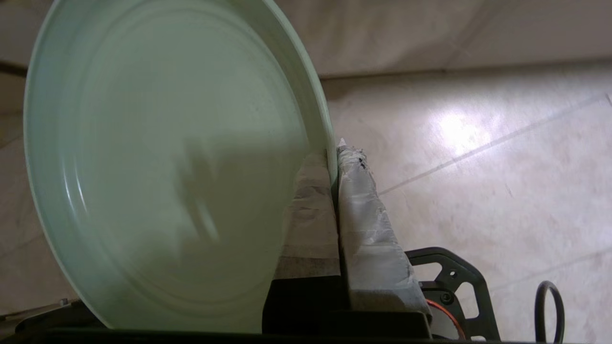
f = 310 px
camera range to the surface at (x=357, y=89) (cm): 78.7
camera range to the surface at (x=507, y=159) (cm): 73.2
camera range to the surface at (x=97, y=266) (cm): 18.1
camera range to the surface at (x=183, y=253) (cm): 18.1
